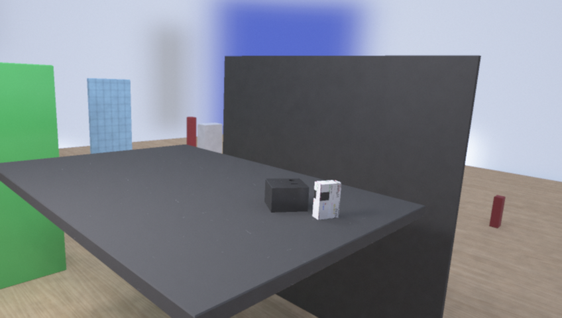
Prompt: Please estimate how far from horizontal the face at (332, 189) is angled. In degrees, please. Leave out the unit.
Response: 90

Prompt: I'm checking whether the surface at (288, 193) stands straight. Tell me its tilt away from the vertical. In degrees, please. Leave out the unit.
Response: 0

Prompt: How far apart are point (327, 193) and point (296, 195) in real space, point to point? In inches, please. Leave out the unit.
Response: 3.2

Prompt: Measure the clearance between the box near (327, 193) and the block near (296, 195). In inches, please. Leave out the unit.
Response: 1.3

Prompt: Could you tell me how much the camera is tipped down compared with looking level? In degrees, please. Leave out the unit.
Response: 11

